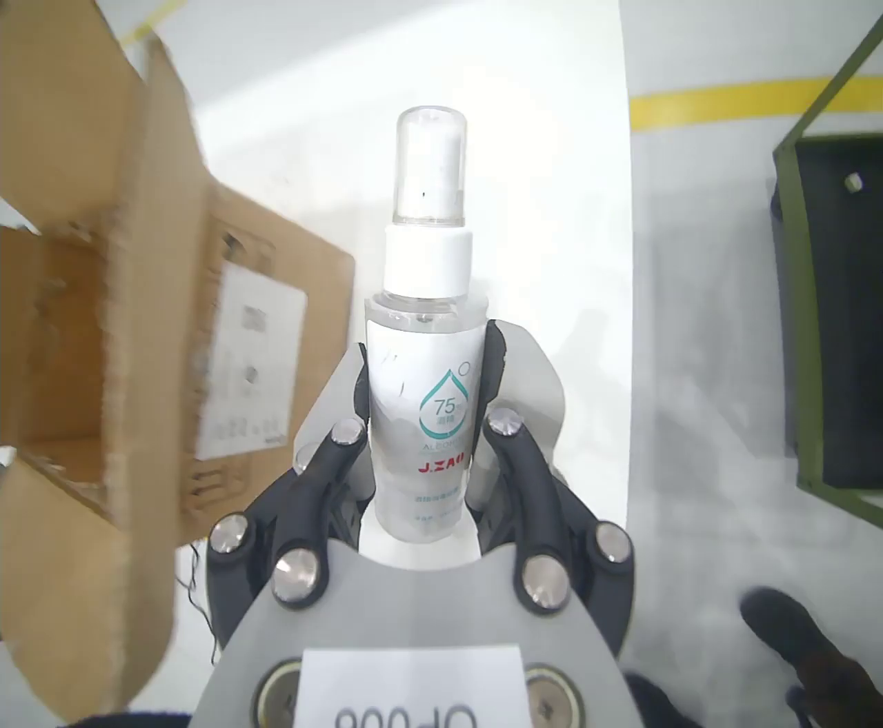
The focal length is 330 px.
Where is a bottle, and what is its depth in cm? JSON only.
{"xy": [424, 325], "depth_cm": 9.0}
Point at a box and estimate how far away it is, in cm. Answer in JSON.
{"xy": [102, 165], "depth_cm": 21.2}
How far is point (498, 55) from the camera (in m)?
0.291
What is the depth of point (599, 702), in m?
0.044
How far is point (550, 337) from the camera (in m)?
0.265
